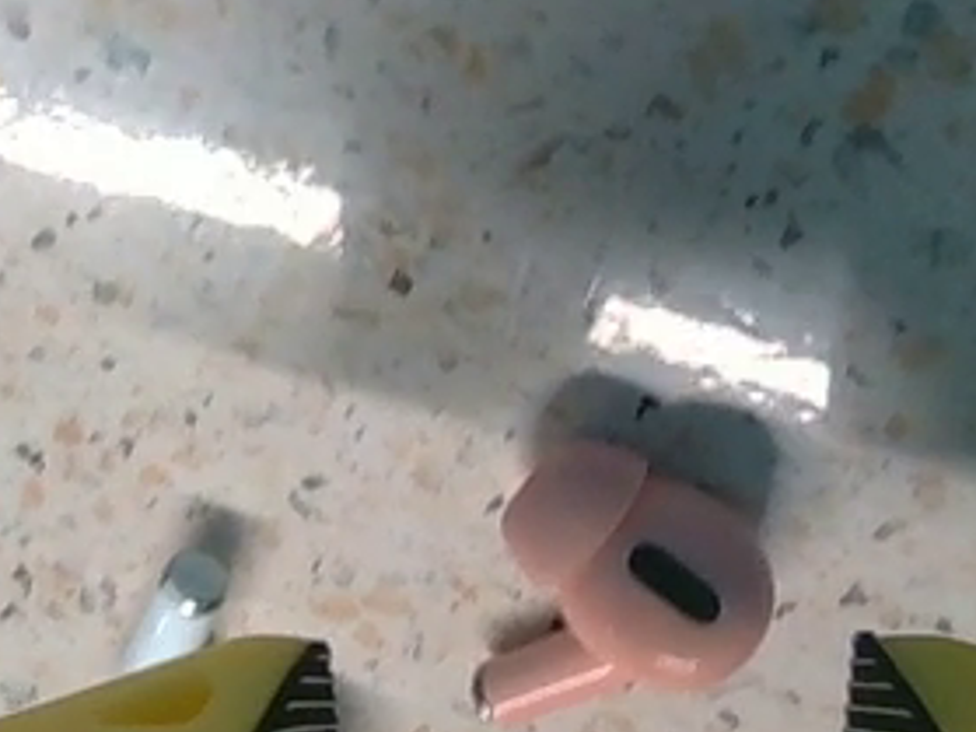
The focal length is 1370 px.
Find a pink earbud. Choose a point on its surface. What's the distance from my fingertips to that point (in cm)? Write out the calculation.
Where the fingertips would meet: pixel (588, 705), depth ≈ 9.3 cm
Pink earbud: pixel (638, 593), depth ≈ 10.6 cm
Ahead = object depth - fingertip depth = 10.6 - 9.3 = 1.3 cm
Right of the fingertips ≈ 0.4 cm
Down from the fingertips ≈ -0.4 cm
Total distance = √(ahead² + right² + down²) = √(1.3² + 0.4² + (-0.4)²) = 1.4 cm
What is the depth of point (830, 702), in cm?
12.0
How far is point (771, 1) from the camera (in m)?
0.095
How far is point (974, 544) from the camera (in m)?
0.111
